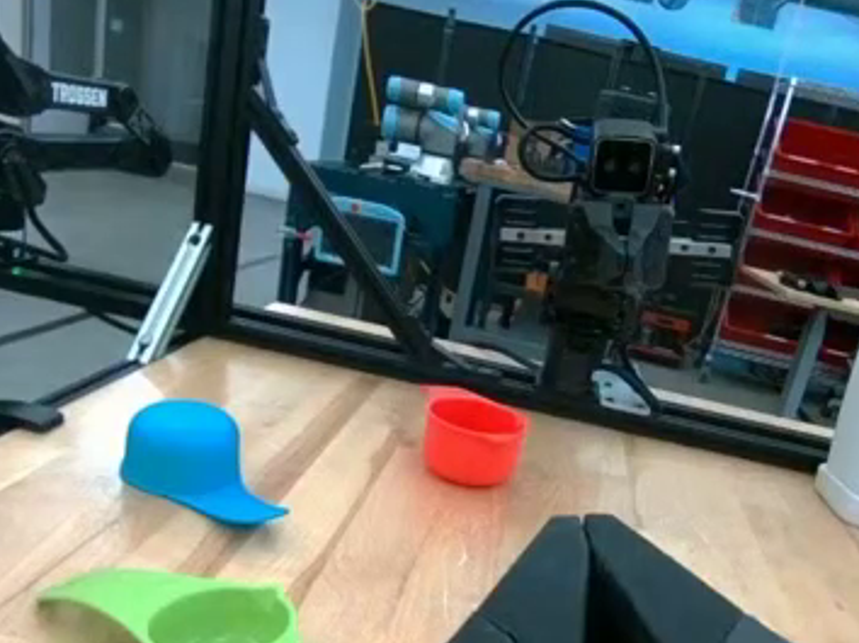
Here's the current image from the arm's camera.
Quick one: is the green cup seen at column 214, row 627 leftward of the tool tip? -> yes
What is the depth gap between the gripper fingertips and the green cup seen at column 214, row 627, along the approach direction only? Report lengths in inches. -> 7.5 in
